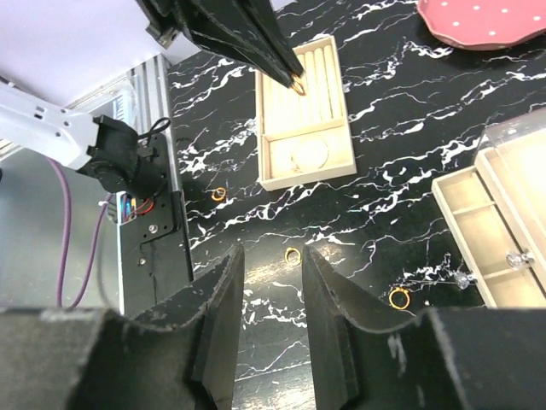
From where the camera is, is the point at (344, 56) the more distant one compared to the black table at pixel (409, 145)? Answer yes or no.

Yes.

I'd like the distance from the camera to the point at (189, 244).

Approx. 51.5 cm.

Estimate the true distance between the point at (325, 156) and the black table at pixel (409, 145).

Approx. 11.3 cm.

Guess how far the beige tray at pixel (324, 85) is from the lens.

Approx. 50.6 cm.

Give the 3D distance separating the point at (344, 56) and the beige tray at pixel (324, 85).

Approx. 6.9 cm.

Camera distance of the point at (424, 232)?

Approx. 40.0 cm.

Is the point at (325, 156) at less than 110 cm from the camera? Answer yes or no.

Yes.

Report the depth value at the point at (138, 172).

Approx. 50.9 cm.

